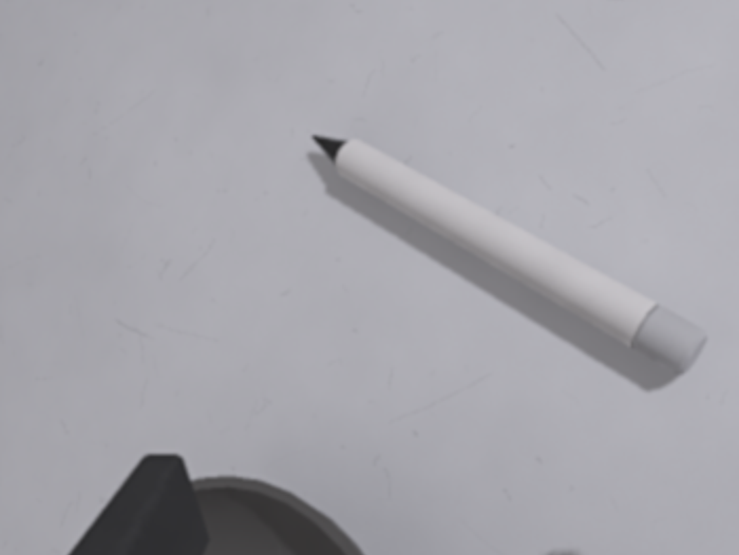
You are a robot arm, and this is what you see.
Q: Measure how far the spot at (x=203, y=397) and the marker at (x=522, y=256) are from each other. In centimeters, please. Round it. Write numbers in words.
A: Thirteen centimetres
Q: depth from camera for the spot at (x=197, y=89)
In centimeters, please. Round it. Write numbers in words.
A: Twenty-nine centimetres
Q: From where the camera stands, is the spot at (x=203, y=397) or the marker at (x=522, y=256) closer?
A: The marker at (x=522, y=256)
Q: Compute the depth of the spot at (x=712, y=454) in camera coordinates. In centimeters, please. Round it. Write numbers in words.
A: Fifteen centimetres
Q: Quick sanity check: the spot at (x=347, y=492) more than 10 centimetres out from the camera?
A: Yes
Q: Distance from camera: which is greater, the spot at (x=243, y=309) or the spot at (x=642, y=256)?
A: The spot at (x=243, y=309)
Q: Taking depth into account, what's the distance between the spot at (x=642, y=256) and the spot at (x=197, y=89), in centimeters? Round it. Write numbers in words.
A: Nineteen centimetres
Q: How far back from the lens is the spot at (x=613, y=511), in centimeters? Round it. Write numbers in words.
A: Sixteen centimetres
